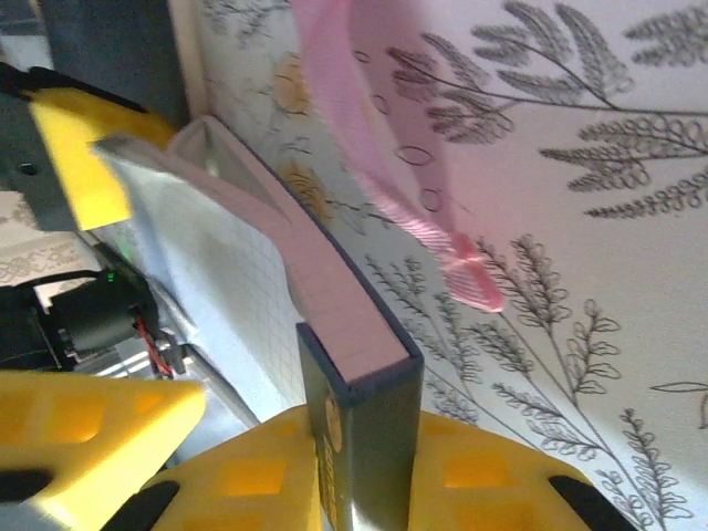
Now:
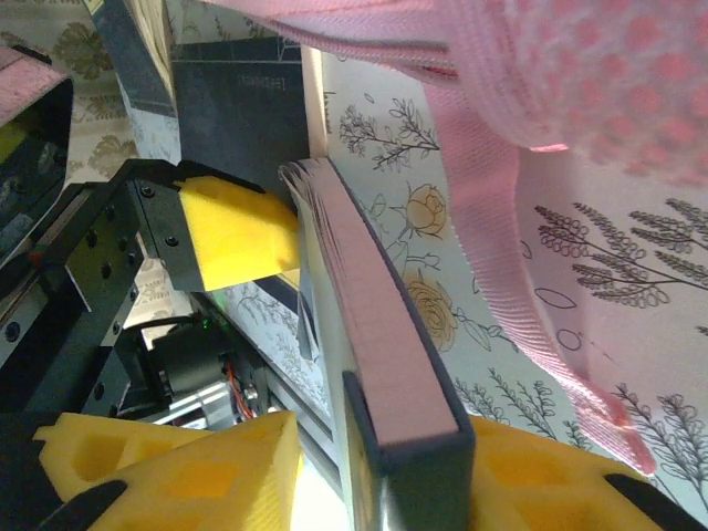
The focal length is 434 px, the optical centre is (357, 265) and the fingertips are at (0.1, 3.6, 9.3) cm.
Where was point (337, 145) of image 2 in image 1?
[201, 28]
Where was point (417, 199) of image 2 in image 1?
[281, 74]
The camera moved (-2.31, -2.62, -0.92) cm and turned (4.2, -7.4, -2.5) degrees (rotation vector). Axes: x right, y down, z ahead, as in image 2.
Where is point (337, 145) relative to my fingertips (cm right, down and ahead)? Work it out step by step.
Same point in image 1: (201, 28)
Lens distortion: small
Corrected for the turn = (201, 28) rotated by (-4.2, 7.4, 2.5) degrees = (275, 70)
Disparity in y = 70 − 145 = -75 px
Pixels from centre = 70 − 265 = -195 px
Depth = (focal length × move down − pixels from centre × move ahead) ÷ disparity = (434 × (-2.62) − (-195) × (-0.92)) ÷ (-75) = (-1137.08 − 179.4) ÷ (-75) = -1316.48 ÷ (-75) = 17.6 cm
Right of the camera = (x − centre x) × depth ÷ focal length = (337 − 357) × 17.6 ÷ 434 = -0.8 cm
Down from the camera = (y − centre y) × depth ÷ focal length = (145 − 265) × 17.6 ÷ 434 = -4.9 cm
Offset = (right, down, depth) − fingertips = (-0.8, -4.9, 17.6) − (0.1, 3.6, 9.3) = (-0.9, -8.5, 8.3) cm
Is that point where the fingertips would close? no
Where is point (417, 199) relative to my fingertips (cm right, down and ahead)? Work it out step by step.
Same point in image 1: (281, 74)
Lens distortion: small
Corrected for the turn = (281, 74) rotated by (-4.2, 7.4, 2.5) degrees = (346, 111)
Disparity in y = 111 − 199 = -88 px
Pixels from centre = 111 − 265 = -154 px
Depth = (focal length × move down − pixels from centre × move ahead) ÷ disparity = (434 × (-2.62) − (-154) × (-0.92)) ÷ (-88) = (-1137.08 − 141.68) ÷ (-88) = -1278.76 ÷ (-88) = 14.5 cm
Right of the camera = (x − centre x) × depth ÷ focal length = (417 − 357) × 14.5 ÷ 434 = 2.0 cm
Down from the camera = (y − centre y) × depth ÷ focal length = (199 − 265) × 14.5 ÷ 434 = -2.2 cm
Offset = (right, down, depth) − fingertips = (2.0, -2.2, 14.5) − (0.1, 3.6, 9.3) = (1.9, -5.8, 5.2) cm
Is that point where the fingertips would close? no
